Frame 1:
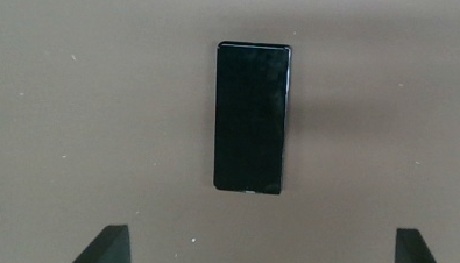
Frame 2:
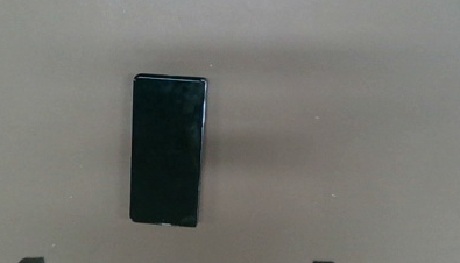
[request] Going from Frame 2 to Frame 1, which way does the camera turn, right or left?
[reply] left
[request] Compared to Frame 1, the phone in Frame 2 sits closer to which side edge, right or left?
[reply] left
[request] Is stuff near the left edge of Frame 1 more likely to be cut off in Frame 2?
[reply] yes
